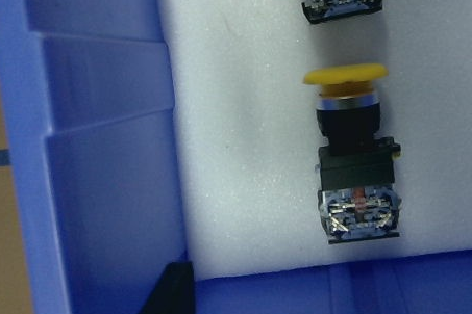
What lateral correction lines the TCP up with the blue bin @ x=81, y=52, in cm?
8.7 cm to the left
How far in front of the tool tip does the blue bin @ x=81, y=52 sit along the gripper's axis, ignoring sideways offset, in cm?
Roughly 0.7 cm
